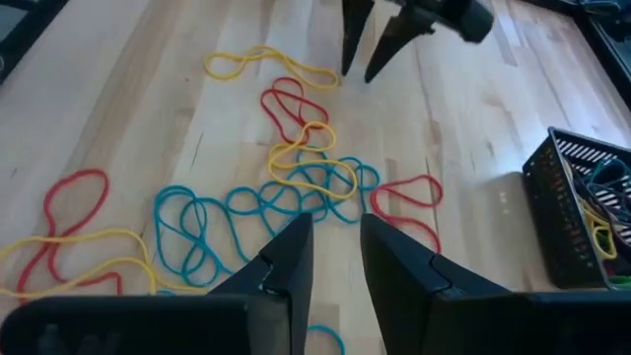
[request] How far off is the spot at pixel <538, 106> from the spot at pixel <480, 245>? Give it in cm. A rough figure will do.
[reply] 25 cm
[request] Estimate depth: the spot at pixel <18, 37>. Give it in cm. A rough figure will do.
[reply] 26 cm
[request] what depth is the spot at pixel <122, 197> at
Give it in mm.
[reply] 224 mm
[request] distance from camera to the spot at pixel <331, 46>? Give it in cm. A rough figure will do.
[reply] 37 cm
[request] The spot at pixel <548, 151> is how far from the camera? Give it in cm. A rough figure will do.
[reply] 30 cm
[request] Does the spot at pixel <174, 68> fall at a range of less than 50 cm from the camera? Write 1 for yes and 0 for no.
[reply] 1
